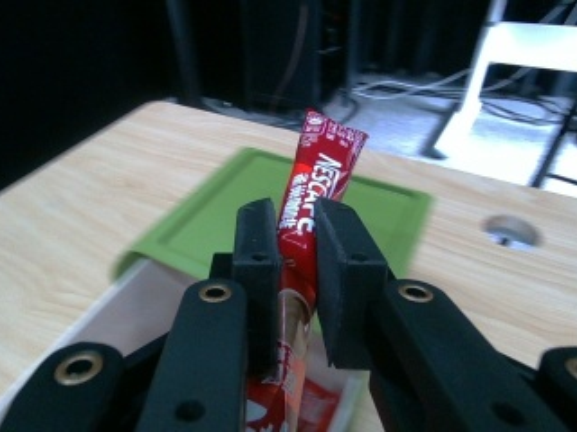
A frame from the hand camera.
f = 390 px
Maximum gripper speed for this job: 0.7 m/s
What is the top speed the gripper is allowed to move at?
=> 0.7 m/s
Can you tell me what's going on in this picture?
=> A black gripper holds a red Nescafé stick packet above a white container with a green lid or panel behind it on a light wooden table.
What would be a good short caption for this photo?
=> Gripper holding a Nescafé stick
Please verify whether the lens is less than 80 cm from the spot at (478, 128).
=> no
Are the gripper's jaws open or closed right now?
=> They are closed around a packet.
